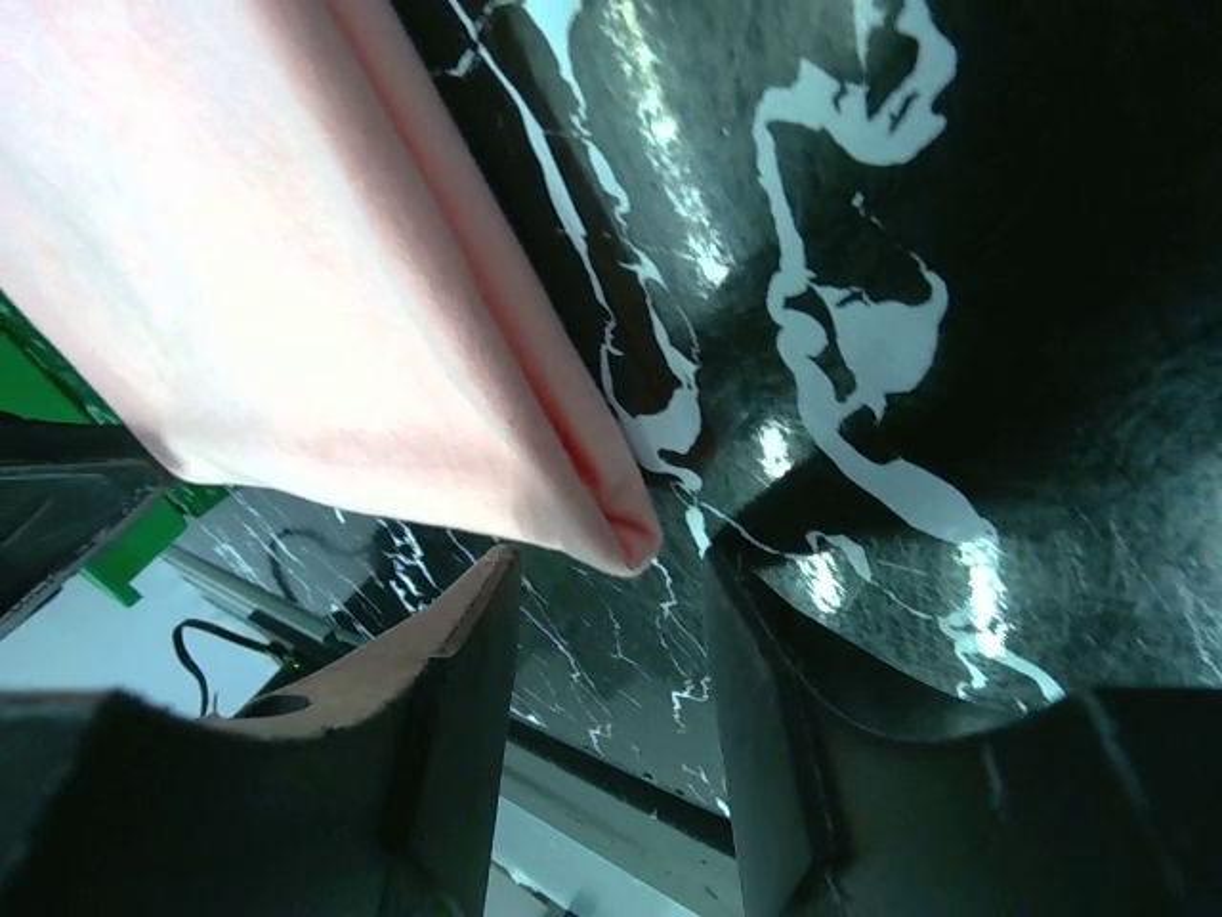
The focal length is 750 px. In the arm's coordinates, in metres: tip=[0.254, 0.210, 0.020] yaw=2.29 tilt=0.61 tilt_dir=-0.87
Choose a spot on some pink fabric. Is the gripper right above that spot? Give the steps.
Pink fabric: at (256, 237)
Going straight down, the gripper lands at: (644, 521)
Gap right in the image ≈ -0.072 m
Gap up in the image ≈ 0.051 m
Image right, in the arm's axes = (cos(yaw), sin(yaw)) = (cos(2.29), sin(2.29)) = (-0.659, 0.752)
Image up, in the arm's axes = (-sin(yaw), cos(yaw)) = (-0.752, -0.659)
Move = gap right × image right + gap up × image up = -0.072 × (-0.659, 0.752) + 0.051 × (-0.752, -0.659) = (0.009, -0.088) m
Target = tip + move = (0.254, 0.210) + (0.009, -0.088) = (0.263, 0.122) m
Length of the move = √(0.009² + (-0.088)²) = 0.088 m
Lined up (within 0.02 m)? 0.088 ≥ 0.02, so no
